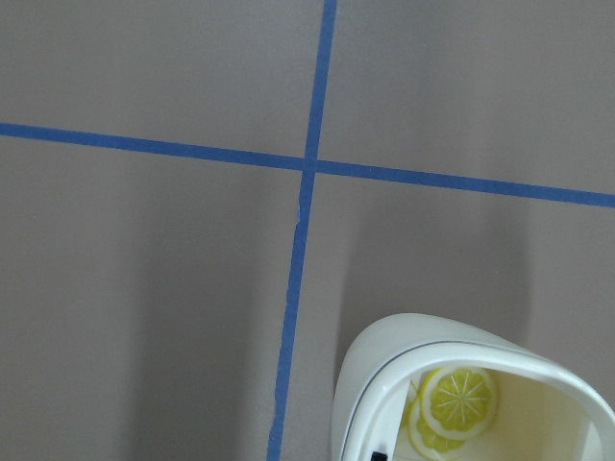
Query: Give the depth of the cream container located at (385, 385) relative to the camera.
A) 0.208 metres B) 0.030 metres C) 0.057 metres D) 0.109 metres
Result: A
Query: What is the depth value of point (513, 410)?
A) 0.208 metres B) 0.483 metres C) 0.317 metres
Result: C
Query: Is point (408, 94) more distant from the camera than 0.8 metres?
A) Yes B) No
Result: B
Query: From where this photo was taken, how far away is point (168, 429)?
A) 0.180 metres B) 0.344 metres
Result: B
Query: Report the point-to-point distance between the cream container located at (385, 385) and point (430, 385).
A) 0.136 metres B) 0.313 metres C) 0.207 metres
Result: A
